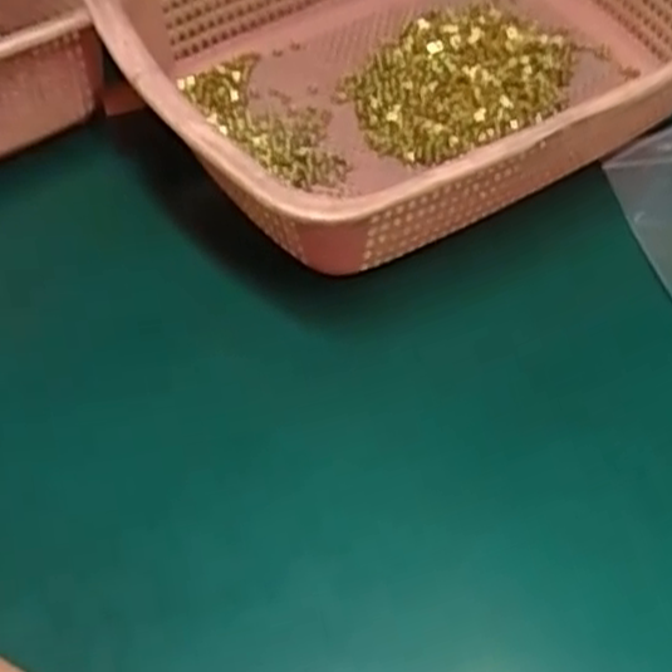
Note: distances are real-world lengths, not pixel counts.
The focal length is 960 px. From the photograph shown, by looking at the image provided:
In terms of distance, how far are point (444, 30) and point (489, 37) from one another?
0.088 ft

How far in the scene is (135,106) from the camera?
22.13 inches

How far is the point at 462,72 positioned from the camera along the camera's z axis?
21.04 inches

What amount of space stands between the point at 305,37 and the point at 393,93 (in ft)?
0.227

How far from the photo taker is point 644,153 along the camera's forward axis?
0.495 metres

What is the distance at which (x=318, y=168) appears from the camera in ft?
1.595

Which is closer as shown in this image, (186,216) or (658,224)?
(658,224)

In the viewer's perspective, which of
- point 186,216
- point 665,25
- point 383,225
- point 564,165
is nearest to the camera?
point 383,225

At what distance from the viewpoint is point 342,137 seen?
0.508 meters

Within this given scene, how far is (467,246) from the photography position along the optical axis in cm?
46.7

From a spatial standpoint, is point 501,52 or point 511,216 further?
point 501,52

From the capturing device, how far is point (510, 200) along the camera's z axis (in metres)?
0.470

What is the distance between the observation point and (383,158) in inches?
19.74

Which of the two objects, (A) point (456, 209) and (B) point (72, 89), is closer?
(A) point (456, 209)

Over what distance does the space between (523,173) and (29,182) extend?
1.014ft

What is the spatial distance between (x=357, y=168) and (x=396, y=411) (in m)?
0.142

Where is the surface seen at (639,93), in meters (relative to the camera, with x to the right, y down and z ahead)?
(0.139, -0.111, 0.430)

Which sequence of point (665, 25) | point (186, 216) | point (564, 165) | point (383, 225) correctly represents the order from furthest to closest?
point (186, 216) > point (665, 25) > point (564, 165) > point (383, 225)

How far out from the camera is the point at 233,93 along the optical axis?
0.522 metres

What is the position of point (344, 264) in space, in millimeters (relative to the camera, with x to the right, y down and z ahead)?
(4, -32, 434)

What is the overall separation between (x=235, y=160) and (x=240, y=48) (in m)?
0.174

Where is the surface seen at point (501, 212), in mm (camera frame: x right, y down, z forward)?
(83, -62, 476)

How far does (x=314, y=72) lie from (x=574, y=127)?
20.6 cm
